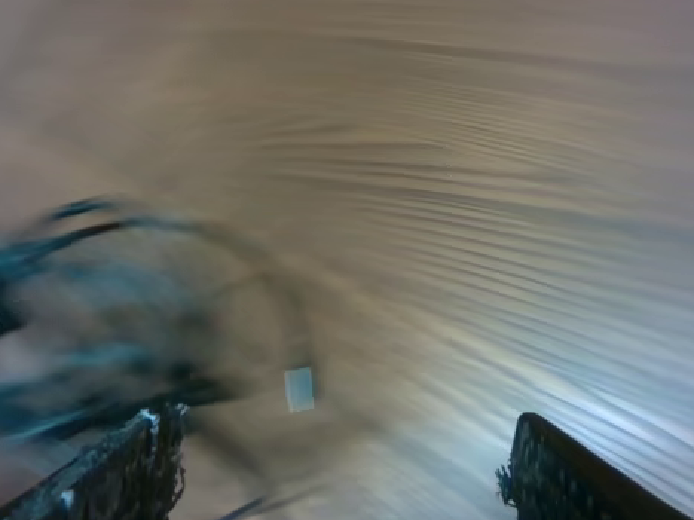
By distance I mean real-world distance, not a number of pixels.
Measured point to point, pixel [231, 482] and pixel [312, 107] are 31.3 cm apart.
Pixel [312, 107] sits 43.8 cm from the camera.
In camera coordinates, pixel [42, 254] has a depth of 53.2 cm.
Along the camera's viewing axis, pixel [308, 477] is 30.5 cm out.
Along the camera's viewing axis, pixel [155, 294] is 43.0 cm out.
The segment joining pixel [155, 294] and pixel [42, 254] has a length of 19.8 cm.
